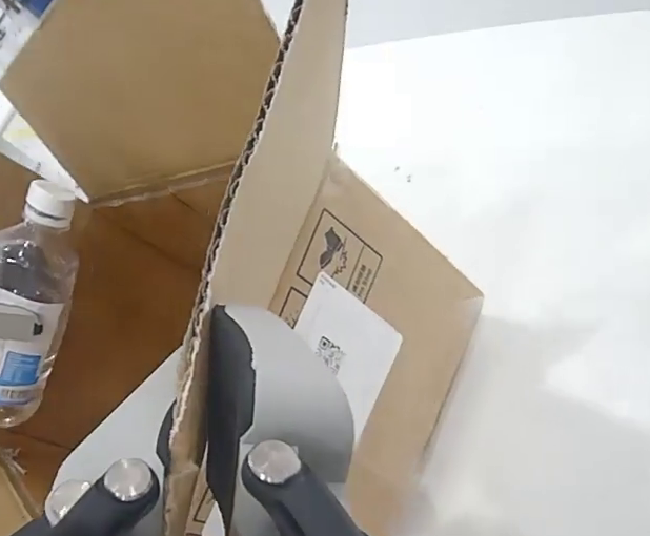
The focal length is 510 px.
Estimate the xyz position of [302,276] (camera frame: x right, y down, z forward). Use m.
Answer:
(-0.010, 0.004, 0.192)

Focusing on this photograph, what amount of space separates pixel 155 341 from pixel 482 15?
4.999 feet

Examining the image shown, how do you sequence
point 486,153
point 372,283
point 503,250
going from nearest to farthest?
point 372,283 → point 503,250 → point 486,153

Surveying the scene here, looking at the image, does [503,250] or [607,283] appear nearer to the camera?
[607,283]

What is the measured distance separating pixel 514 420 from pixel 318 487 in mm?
264

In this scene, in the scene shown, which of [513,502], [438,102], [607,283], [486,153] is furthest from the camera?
[438,102]

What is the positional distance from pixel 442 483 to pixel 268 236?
233mm

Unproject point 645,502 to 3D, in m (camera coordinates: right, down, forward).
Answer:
(0.156, 0.114, 0.261)

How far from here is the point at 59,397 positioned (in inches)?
15.04

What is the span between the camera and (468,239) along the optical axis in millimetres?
405

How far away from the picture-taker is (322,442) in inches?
3.63

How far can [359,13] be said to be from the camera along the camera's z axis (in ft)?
6.53

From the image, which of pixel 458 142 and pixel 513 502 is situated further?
pixel 458 142

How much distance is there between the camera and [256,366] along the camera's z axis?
95mm

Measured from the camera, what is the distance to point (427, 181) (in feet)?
1.51

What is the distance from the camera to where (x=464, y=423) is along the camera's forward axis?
0.33 m

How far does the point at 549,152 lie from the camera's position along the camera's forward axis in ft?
1.34

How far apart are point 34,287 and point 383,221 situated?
0.22 metres

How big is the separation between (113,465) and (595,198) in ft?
1.20

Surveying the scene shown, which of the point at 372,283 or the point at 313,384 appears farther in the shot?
the point at 372,283

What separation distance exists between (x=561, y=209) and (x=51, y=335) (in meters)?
0.35

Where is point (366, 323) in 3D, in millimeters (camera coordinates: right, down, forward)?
(16, 25, 226)

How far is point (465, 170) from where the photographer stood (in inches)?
17.46
